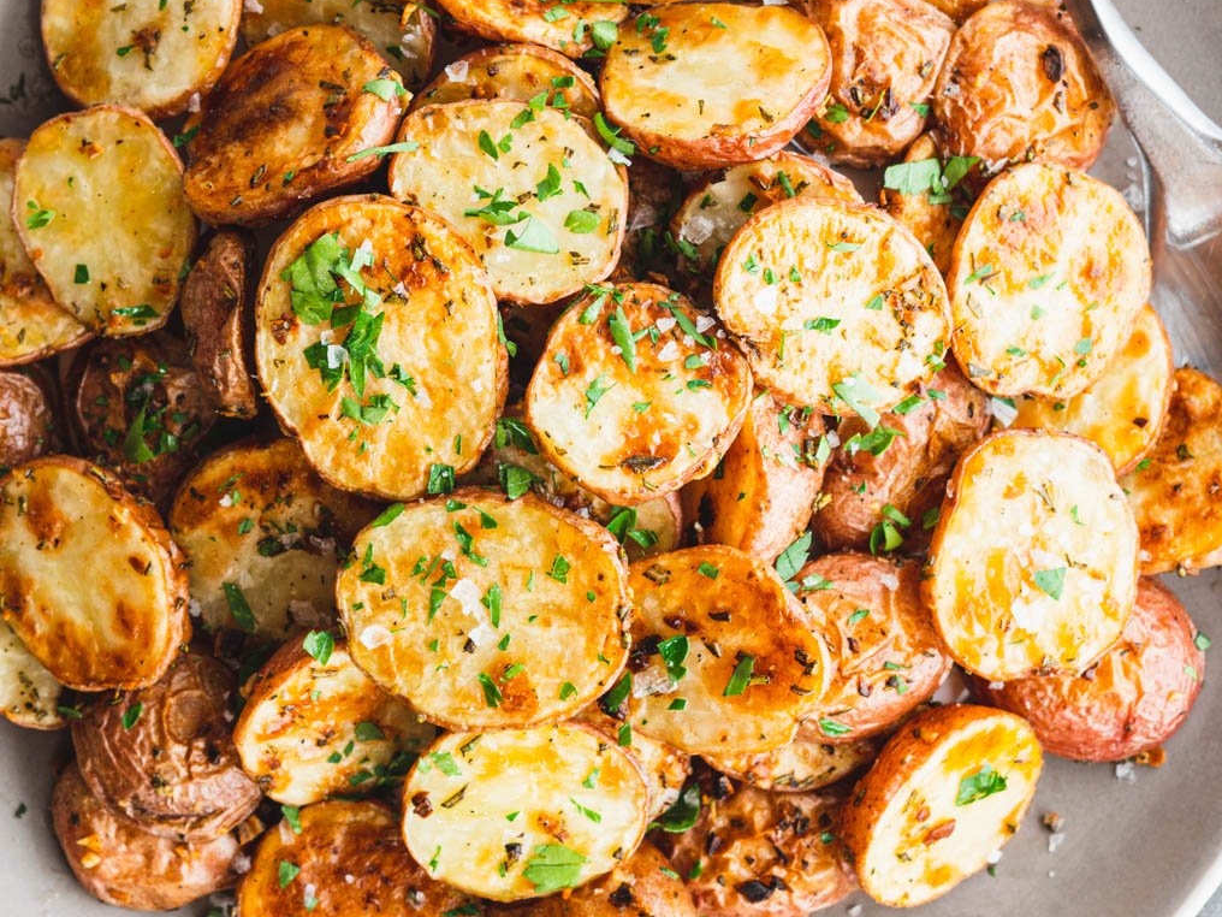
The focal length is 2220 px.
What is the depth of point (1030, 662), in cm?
39.5
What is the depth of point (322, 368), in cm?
36.7
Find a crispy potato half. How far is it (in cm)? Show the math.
Position in the image: (381, 347)
Endpoints: (338, 199), (420, 490)
Size in pixels = sqrt((420 - 338)^2 + (490 - 199)^2) = 302 px
True size ≈ 5.0 cm
Distance from the camera = focal length * true size / size in pixels = 2220 * 5.0 / 302 = 36.8 cm
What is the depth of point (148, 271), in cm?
37.9
